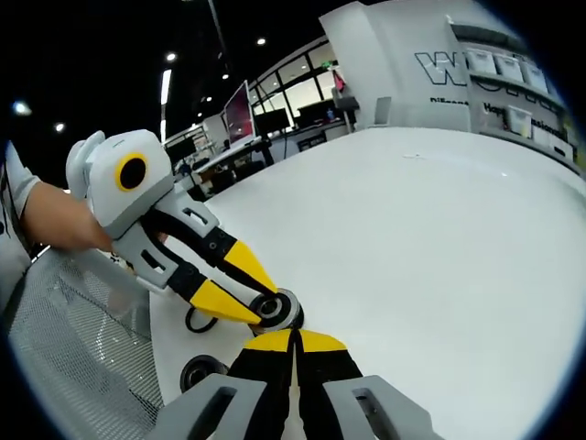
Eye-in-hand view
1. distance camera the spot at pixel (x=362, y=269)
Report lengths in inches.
6.4 in
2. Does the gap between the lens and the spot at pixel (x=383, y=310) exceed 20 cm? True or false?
false
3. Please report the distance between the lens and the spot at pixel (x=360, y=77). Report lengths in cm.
162.4 cm
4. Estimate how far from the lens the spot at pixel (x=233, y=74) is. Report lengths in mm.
2767 mm
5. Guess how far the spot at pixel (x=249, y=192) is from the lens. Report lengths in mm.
475 mm
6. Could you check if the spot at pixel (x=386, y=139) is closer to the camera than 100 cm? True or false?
true
